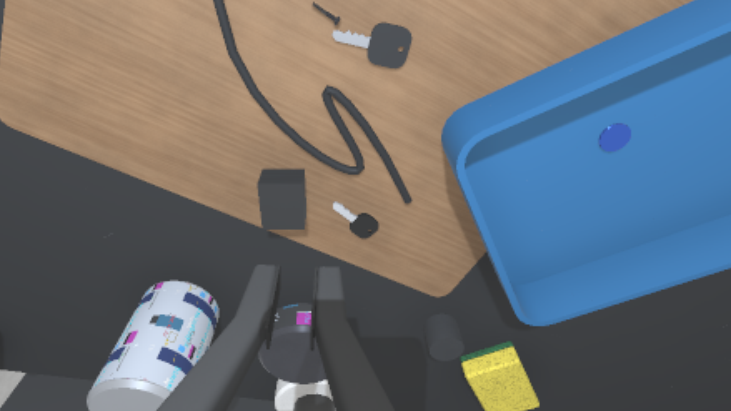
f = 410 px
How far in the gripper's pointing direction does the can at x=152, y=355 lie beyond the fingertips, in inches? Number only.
4.2
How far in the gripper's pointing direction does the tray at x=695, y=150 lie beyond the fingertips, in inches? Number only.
7.2
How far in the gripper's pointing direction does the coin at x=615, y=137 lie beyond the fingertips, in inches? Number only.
7.1
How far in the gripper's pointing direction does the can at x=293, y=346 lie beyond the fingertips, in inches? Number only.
6.2
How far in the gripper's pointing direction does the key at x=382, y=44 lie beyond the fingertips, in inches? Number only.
7.1
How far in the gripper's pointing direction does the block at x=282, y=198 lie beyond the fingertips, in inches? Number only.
6.4
